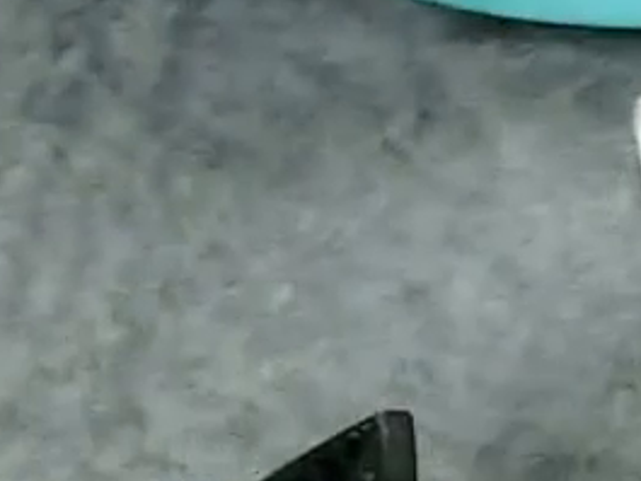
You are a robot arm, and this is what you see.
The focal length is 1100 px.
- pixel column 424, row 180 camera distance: 170 mm
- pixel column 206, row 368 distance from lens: 165 mm
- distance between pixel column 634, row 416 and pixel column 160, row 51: 92 mm
